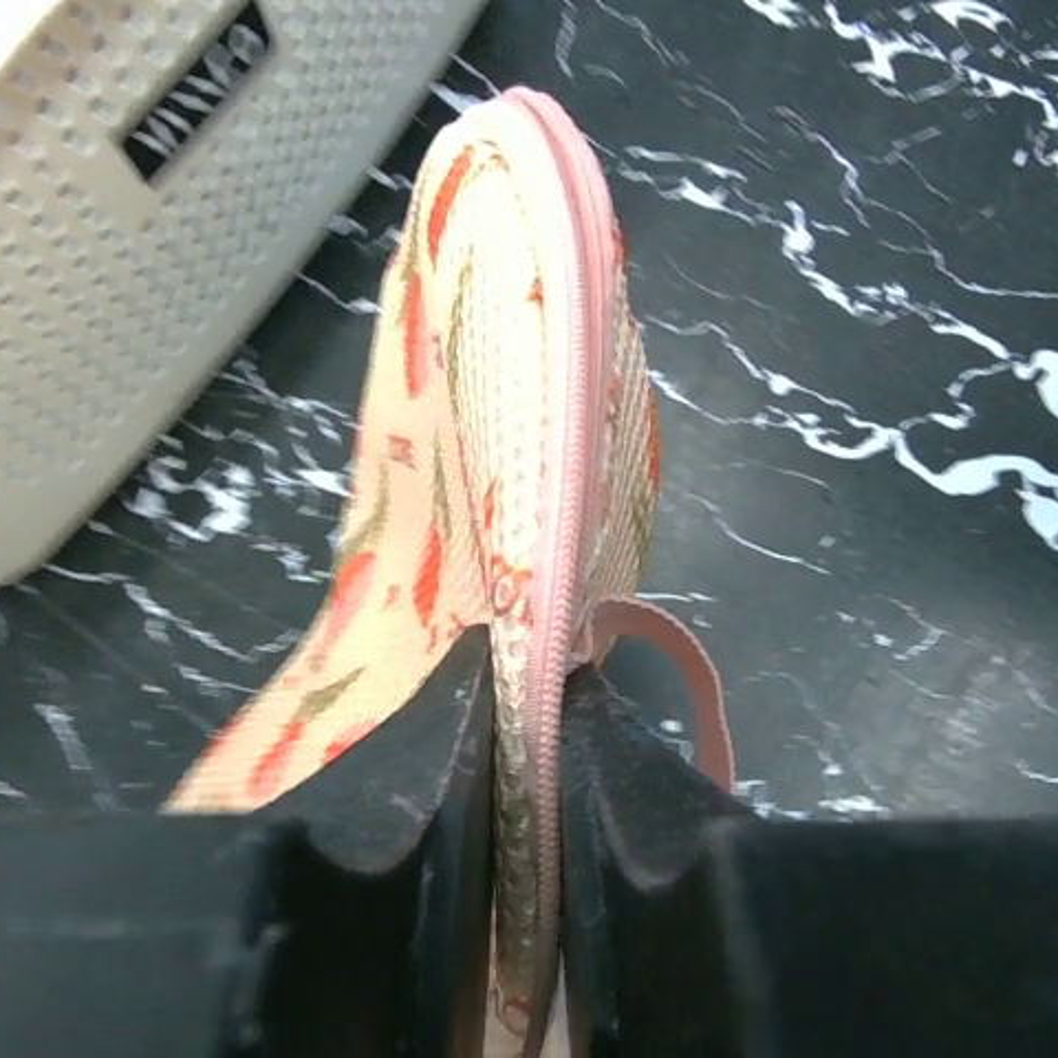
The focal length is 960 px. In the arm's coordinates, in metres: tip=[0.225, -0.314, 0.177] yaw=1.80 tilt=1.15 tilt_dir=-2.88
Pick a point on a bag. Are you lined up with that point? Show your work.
Bag: pixel (503, 422)
Going straight down, the gripper lands at: (523, 658)
Gap right in the picture ≈ 0.000 m
Gap up in the picture ≈ 0.024 m
Picture right, in the arm's axes = (cos(yaw), sin(yaw)) = (cos(1.80), sin(1.80)) = (-0.227, 0.974)
Picture up, in the arm's axes = (-sin(yaw), cos(yaw)) = (-0.974, -0.227)
Move = gap right * picture right + gap up * picture up = 0.000 * (-0.227, 0.974) + 0.024 * (-0.974, -0.227) = (-0.023, -0.005) m
Goal = tip + move = (0.225, -0.314) + (-0.023, -0.005) = (0.202, -0.319) m
Distance to move = sqrt((-0.023)^2 + (-0.005)^2) = 0.024 m
Lined up (within 0.02 m)? 0.024 >= 0.02, so no
